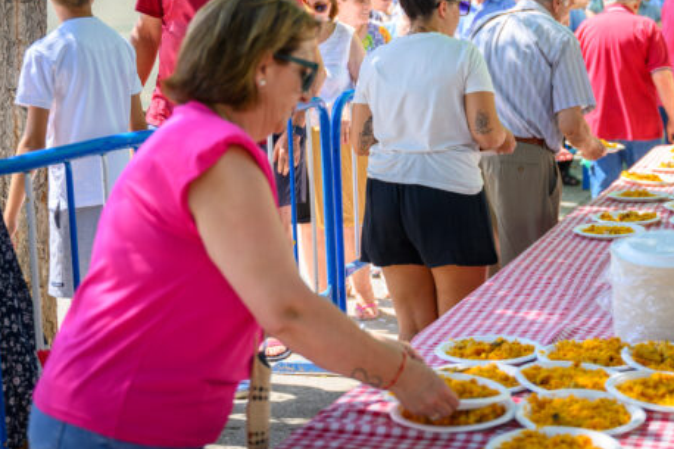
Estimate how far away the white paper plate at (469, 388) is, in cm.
235.2
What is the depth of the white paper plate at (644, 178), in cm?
521.1
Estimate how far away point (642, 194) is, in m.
4.852
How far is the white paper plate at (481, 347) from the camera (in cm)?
274.1
